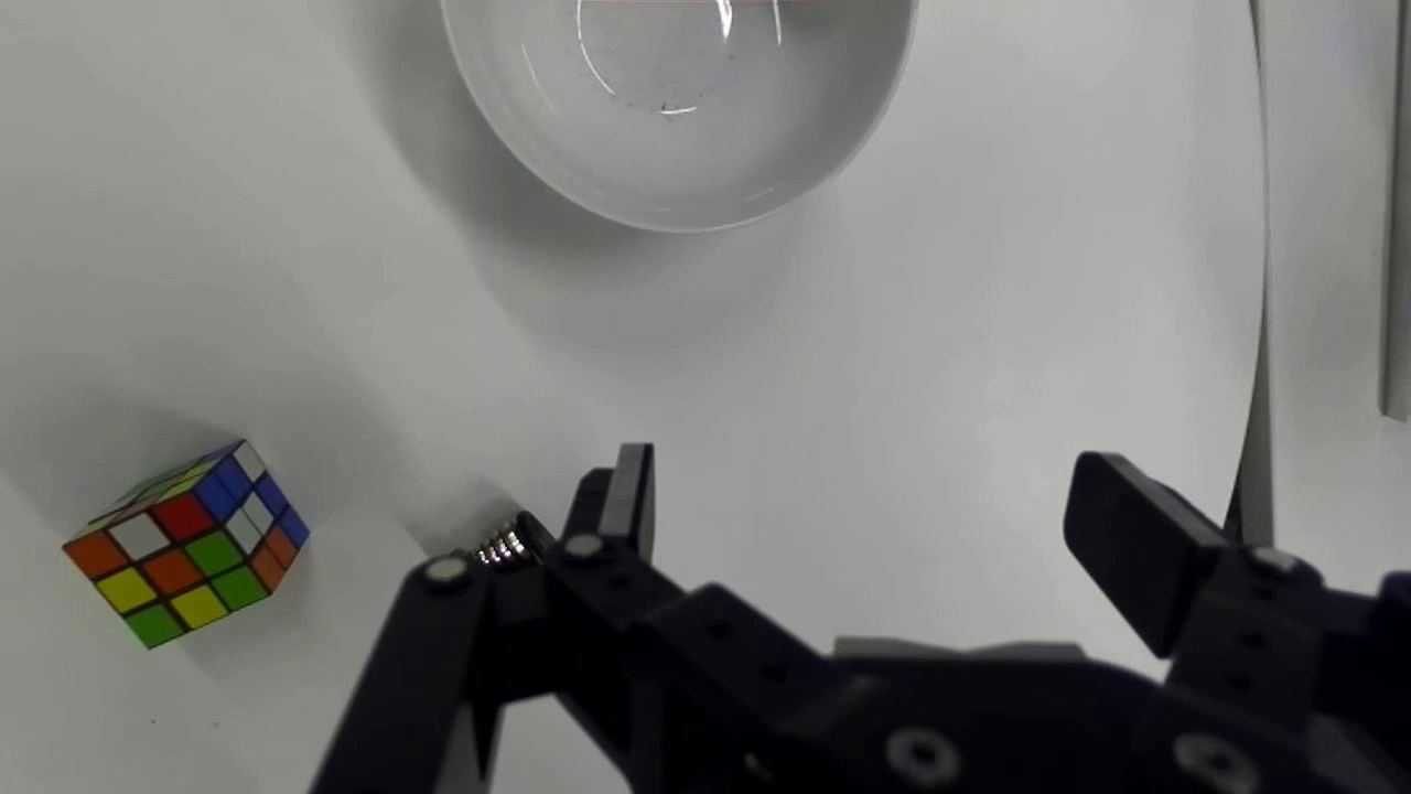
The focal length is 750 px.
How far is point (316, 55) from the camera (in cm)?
29.6
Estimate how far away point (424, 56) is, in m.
0.303
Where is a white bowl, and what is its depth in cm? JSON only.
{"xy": [684, 120], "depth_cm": 31.4}
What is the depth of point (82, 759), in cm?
37.3
